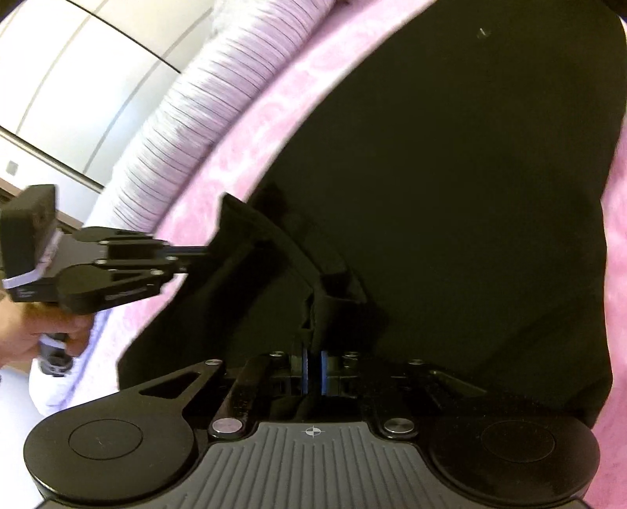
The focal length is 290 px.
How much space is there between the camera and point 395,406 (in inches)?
2.43

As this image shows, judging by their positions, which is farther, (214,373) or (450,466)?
(214,373)

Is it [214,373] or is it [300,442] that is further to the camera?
[214,373]

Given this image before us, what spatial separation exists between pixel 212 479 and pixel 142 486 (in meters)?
0.013

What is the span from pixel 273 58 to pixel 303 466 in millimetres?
499

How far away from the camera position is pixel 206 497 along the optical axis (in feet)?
0.115

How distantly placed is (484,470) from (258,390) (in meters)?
0.058

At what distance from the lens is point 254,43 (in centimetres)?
36.1

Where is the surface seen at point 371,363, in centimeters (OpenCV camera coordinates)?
(2.1, 3.1, 8.8)

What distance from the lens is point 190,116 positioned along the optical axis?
1.259ft

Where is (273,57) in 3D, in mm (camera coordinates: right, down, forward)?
(-51, -332, 377)

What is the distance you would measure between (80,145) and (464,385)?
2.051 metres

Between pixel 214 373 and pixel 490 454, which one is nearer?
pixel 490 454

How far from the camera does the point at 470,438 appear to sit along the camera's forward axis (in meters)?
0.046

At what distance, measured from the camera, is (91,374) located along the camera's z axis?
1.688 feet

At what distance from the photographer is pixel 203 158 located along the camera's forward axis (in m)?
0.422

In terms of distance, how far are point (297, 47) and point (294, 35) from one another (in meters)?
0.024

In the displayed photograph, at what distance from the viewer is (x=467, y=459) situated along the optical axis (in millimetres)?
40

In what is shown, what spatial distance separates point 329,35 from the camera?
37.7 centimetres

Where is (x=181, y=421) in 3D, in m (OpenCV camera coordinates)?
(-0.028, 0.035, 0.054)
